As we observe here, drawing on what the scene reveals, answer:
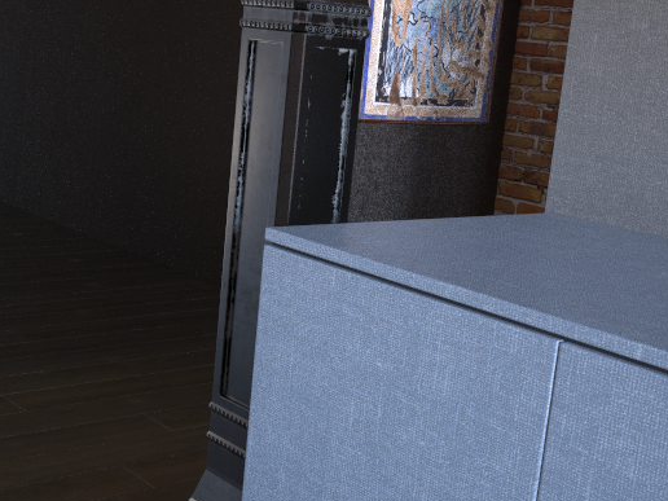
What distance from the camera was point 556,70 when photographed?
4.84 m

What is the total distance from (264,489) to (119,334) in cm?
250

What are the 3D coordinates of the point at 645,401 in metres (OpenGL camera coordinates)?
(0.29, -0.14, -1.09)

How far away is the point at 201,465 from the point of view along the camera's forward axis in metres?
2.88

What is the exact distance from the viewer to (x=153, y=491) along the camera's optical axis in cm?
269

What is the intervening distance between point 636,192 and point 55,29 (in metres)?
3.25

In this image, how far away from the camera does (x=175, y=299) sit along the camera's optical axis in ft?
14.8

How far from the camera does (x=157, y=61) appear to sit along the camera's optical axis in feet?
16.7

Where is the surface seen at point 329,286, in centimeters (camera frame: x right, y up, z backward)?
(-1, -4, -142)

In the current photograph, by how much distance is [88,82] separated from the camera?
5542 millimetres

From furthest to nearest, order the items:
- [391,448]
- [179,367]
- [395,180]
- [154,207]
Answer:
[154,207], [395,180], [179,367], [391,448]

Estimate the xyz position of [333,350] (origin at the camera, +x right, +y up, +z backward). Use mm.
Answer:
(-1, -124, -1422)

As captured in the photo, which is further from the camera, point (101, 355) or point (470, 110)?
point (470, 110)

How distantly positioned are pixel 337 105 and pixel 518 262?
0.49 m

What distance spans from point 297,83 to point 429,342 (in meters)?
0.58

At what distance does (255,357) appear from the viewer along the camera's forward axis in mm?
1542

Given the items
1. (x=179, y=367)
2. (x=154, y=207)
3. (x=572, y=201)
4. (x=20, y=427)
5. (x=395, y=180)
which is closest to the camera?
(x=20, y=427)

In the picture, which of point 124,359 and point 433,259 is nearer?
point 433,259

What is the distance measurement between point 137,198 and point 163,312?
43.3 inches

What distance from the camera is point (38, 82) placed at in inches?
233

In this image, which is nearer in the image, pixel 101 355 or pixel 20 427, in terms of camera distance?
pixel 20 427

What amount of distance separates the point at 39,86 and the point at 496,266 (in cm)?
491

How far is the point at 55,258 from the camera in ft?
16.5
